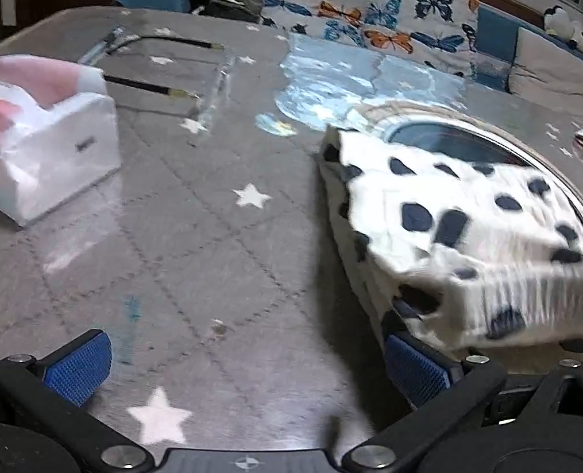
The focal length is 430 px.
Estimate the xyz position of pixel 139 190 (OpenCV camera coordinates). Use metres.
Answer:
(-0.095, -0.029, 0.257)

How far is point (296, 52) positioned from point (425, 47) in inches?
59.27

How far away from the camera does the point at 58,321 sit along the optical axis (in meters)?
0.18

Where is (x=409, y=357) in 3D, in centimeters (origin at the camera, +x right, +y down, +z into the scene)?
(3.8, 3.8, 12.9)

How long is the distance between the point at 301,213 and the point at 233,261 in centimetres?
6.4

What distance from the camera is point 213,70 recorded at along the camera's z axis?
0.42 meters

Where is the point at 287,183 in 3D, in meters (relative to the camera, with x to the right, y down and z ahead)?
(-0.003, -0.036, 0.293)

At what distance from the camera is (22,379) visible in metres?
0.08

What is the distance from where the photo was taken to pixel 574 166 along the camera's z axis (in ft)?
1.54

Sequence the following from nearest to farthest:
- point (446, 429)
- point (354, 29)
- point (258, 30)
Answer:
point (446, 429) < point (258, 30) < point (354, 29)

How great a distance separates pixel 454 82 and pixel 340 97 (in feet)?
0.86

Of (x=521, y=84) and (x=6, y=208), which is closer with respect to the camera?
(x=6, y=208)

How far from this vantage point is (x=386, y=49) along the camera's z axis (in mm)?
1685

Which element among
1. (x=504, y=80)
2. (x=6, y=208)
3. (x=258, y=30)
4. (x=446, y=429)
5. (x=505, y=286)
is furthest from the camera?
(x=504, y=80)

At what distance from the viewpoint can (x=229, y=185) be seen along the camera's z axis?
278 mm

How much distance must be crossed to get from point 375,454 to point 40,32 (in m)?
0.61

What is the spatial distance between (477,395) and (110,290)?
172mm

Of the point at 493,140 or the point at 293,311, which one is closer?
the point at 293,311

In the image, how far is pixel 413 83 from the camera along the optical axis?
20.76 inches

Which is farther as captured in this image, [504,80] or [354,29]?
[504,80]

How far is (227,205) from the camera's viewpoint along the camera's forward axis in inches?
10.35

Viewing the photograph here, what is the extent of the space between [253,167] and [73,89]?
13.5 centimetres

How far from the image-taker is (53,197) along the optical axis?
0.22 metres
